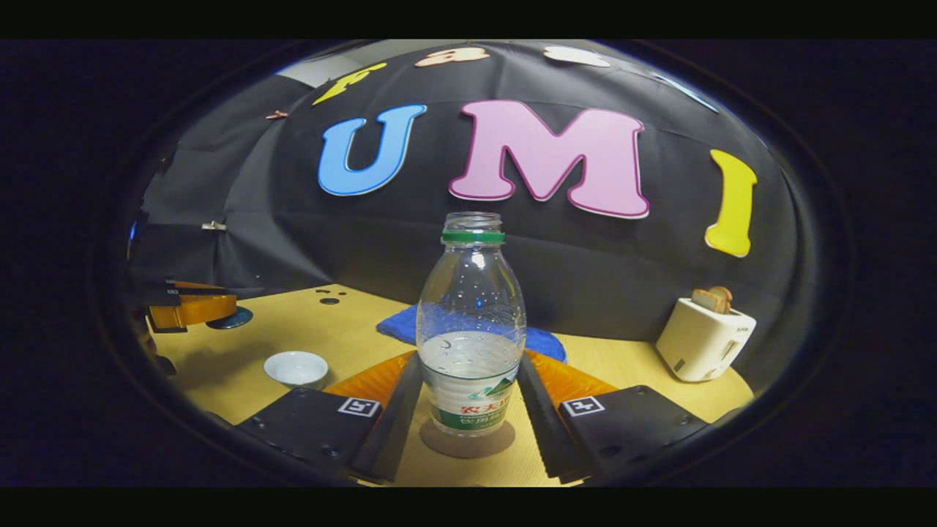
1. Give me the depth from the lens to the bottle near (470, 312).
Around 4.5 inches.
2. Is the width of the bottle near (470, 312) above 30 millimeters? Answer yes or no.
Yes.
